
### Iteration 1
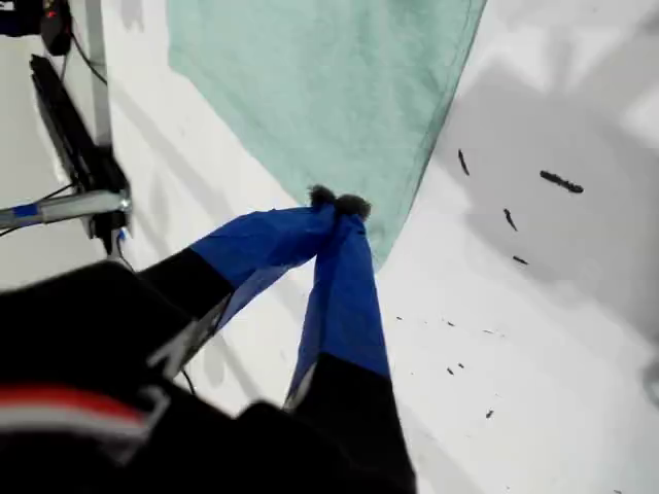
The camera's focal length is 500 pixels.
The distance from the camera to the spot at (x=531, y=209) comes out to 189 millimeters.

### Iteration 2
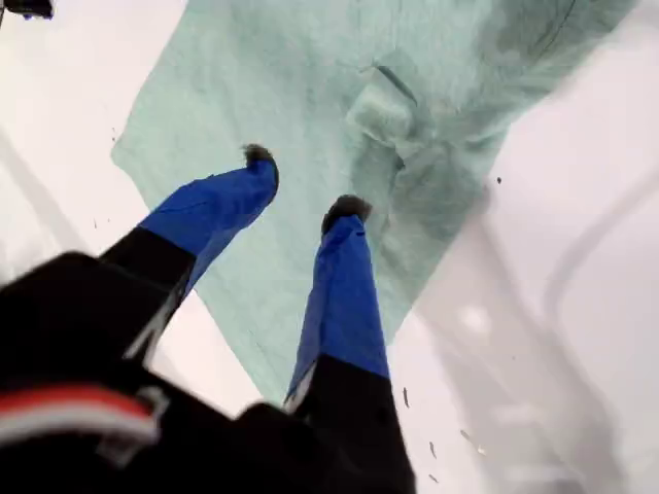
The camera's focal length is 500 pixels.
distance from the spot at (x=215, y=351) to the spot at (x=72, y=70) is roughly 227 millimeters
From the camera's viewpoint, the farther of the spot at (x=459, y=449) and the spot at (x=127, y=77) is the spot at (x=127, y=77).
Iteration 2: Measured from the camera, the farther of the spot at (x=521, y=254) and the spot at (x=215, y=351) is the spot at (x=215, y=351).

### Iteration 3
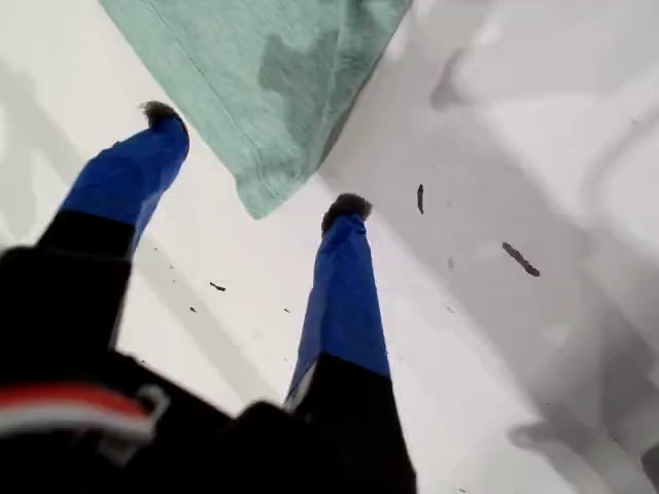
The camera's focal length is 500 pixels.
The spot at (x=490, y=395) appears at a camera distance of 209 millimeters.
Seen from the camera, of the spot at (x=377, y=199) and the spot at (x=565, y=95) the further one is the spot at (x=377, y=199).
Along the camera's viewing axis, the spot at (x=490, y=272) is 181 millimeters out.

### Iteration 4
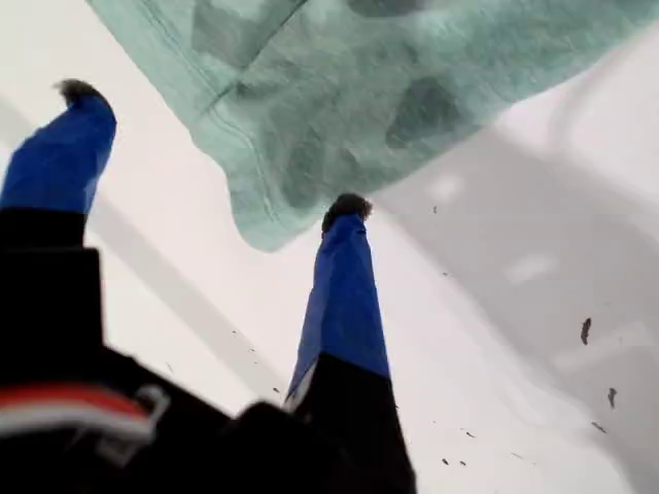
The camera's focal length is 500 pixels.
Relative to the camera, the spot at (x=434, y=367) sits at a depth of 222 millimeters.
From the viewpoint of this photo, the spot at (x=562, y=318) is 181 millimeters away.

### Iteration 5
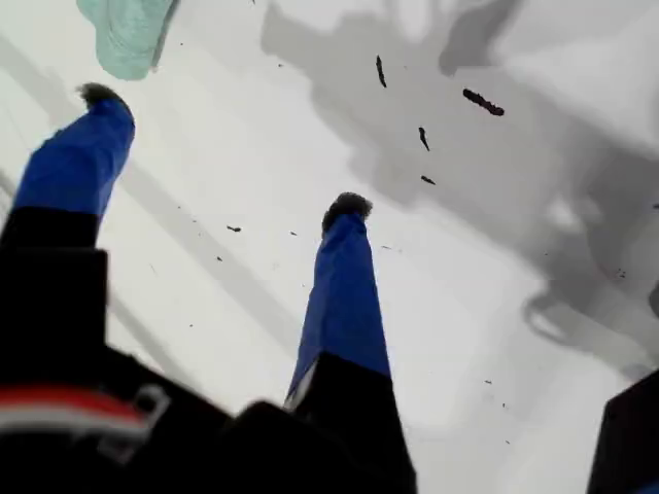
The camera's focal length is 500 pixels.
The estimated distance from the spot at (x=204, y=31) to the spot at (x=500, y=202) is 135 millimeters.
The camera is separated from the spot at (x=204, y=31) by 207 millimeters.
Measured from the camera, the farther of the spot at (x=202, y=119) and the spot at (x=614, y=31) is the spot at (x=202, y=119).
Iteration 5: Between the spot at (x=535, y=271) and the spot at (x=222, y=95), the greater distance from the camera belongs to the spot at (x=222, y=95).
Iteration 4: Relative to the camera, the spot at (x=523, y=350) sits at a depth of 197 millimeters.
